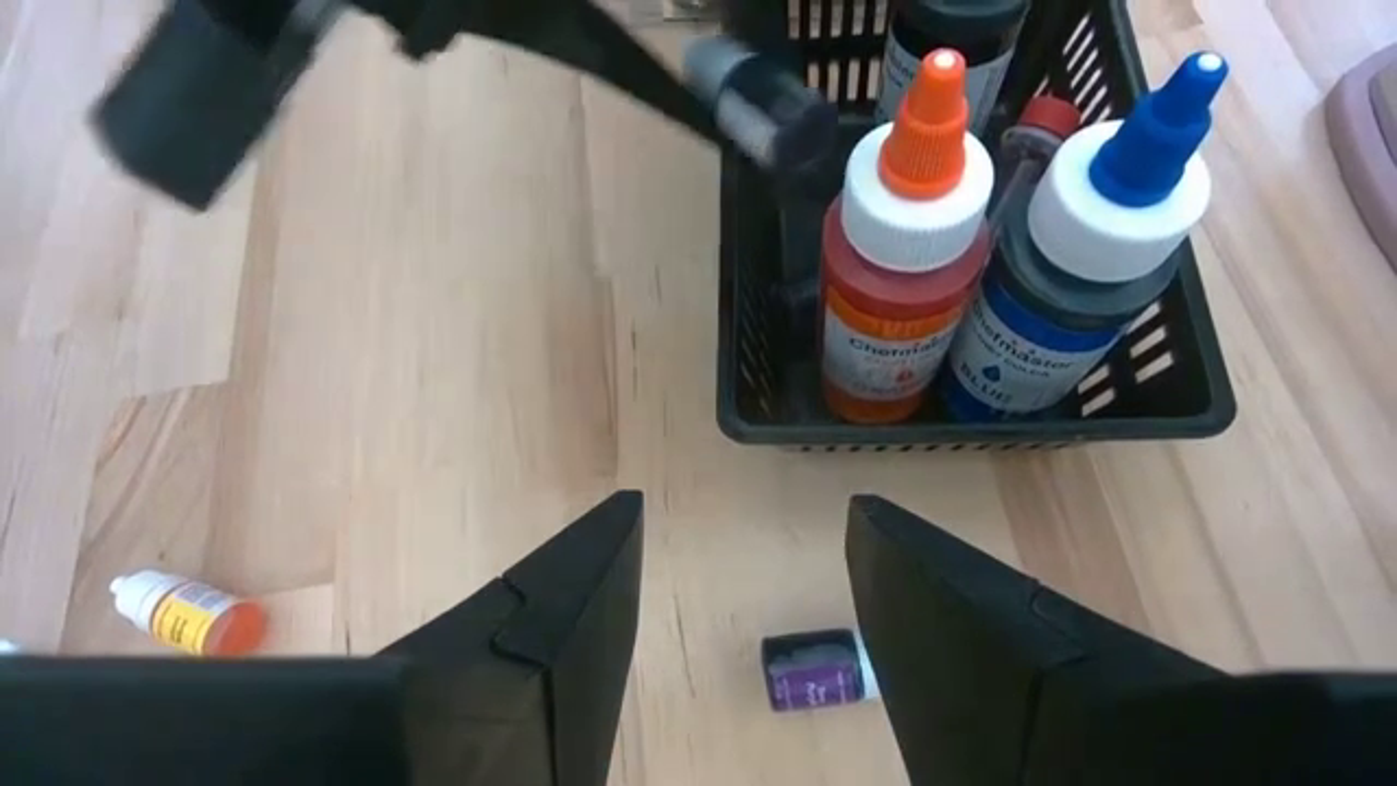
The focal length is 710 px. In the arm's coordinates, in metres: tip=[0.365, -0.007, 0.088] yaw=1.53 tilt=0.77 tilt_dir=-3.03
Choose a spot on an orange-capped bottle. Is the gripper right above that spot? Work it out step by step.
Orange-capped bottle: pixel (900, 241)
Going straight down, the gripper lands at: (781, 601)
Offset right in the picture ~ 0.027 m
Offset up in the picture ~ 0.053 m
Picture right, in the arm's axes = (cos(yaw), sin(yaw)) = (cos(1.53), sin(1.53)) = (0.041, 0.999)
Picture up, in the arm's axes = (-sin(yaw), cos(yaw)) = (-0.999, 0.041)
Move = offset right * picture right + offset up * picture up = 0.027 * (0.041, 0.999) + 0.053 * (-0.999, 0.041) = (-0.052, 0.029) m
New position = tip + move = (0.365, -0.007) + (-0.052, 0.029) = (0.313, 0.022) m
Distance to move = sqrt((-0.052)**2 + 0.029**2) = 0.060 m
Lined up (within 0.02 m)? 0.060 >= 0.02, so no
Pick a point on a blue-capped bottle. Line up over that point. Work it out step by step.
Blue-capped bottle: pixel (1103, 241)
Going straight down, the gripper lands at: (781, 601)
Offset right in the picture ~ 0.063 m
Offset up in the picture ~ 0.050 m
Picture right, in the arm's axes = (cos(yaw), sin(yaw)) = (cos(1.53), sin(1.53)) = (0.041, 0.999)
Picture up, in the arm's axes = (-sin(yaw), cos(yaw)) = (-0.999, 0.041)
Move = offset right * picture right + offset up * picture up = 0.063 * (0.041, 0.999) + 0.050 * (-0.999, 0.041) = (-0.047, 0.065) m
New position = tip + move = (0.365, -0.007) + (-0.047, 0.065) = (0.318, 0.058) m
Distance to move = sqrt((-0.047)**2 + 0.065**2) = 0.080 m
Lined up before the move (within 0.02 m)? 0.080 >= 0.02, so no
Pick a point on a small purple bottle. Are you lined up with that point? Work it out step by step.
Small purple bottle: pixel (813, 669)
Going straight down, the gripper lands at: (781, 601)
Offset right in the picture ~ 0.008 m
Offset up in the picture ~ -0.019 m
Picture right, in the arm's axes = (cos(yaw), sin(yaw)) = (cos(1.53), sin(1.53)) = (0.041, 0.999)
Picture up, in the arm's axes = (-sin(yaw), cos(yaw)) = (-0.999, 0.041)
Move = offset right * picture right + offset up * picture up = 0.008 * (0.041, 0.999) + (-0.019) * (-0.999, 0.041) = (0.019, 0.007) m
New position = tip + move = (0.365, -0.007) + (0.019, 0.007) = (0.384, 0.000) m
Distance to move = sqrt(0.019**2 + 0.007**2) = 0.02025 m
Lined up (within 0.02 m)? 0.02025 >= 0.02, so no
